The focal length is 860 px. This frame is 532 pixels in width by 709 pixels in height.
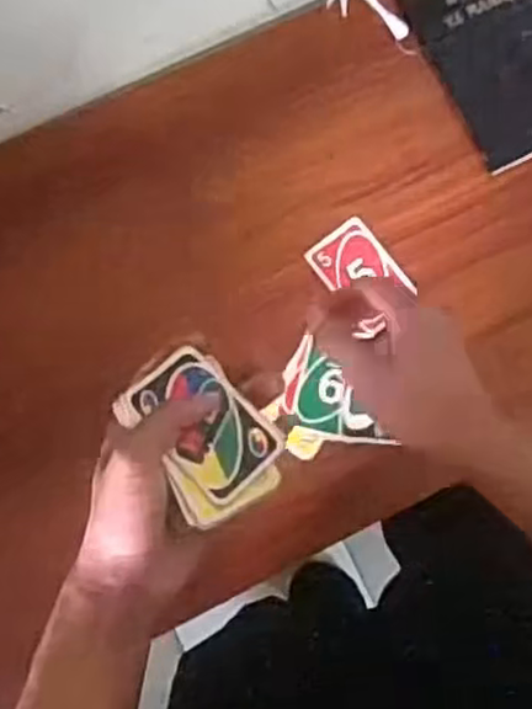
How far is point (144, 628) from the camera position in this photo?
1.557 feet

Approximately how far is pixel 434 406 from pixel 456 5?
0.386m

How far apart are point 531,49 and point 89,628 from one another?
1.793 ft

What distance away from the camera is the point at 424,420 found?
496mm

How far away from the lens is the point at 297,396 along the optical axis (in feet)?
2.244

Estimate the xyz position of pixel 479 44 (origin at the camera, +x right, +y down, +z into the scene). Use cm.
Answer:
(17.9, -26.0, 69.2)

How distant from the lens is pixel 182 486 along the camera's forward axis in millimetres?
489

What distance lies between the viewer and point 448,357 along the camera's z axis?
49.4 centimetres

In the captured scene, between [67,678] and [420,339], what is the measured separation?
10.11 inches

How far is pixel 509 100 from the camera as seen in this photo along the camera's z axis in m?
0.684

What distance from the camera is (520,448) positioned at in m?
0.471

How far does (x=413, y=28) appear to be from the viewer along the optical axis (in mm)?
698

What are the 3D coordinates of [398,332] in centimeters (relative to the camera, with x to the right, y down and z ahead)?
(8.1, -1.4, 51.4)

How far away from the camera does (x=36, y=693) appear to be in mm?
442

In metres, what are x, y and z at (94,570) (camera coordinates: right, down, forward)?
(-0.089, 0.113, 0.475)
